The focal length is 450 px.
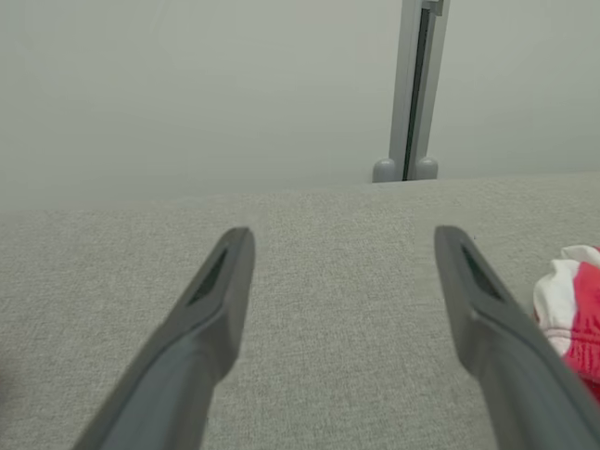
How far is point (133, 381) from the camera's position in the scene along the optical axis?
7.0 cm

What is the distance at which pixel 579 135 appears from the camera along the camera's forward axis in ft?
2.462

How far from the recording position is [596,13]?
633 millimetres

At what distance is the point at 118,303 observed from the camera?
0.291 meters

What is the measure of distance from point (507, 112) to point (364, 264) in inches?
21.80

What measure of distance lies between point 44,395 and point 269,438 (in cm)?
11.5

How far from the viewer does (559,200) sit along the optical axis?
15.08 inches

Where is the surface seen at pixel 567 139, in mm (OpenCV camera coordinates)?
(475, -152, 753)

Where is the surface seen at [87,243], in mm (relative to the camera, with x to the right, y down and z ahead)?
(-155, 13, 357)

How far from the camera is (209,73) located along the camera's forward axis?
2.172ft

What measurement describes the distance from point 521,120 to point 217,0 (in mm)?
514

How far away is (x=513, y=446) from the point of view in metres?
0.064

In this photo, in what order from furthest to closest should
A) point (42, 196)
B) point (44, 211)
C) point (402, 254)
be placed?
1. point (42, 196)
2. point (44, 211)
3. point (402, 254)

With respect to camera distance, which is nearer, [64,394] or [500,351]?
[500,351]

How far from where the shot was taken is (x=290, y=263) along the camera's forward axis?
1.035ft

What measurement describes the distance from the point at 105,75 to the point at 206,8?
170 millimetres

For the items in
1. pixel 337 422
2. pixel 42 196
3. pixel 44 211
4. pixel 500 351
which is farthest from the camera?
pixel 42 196

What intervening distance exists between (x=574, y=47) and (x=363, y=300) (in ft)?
2.109

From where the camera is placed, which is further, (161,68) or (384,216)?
(161,68)

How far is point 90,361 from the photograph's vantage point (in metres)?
0.254

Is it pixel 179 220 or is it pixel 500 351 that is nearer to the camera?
pixel 500 351

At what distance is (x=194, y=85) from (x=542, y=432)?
67.7 centimetres

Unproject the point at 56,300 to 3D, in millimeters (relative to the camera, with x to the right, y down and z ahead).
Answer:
(-149, 46, 299)
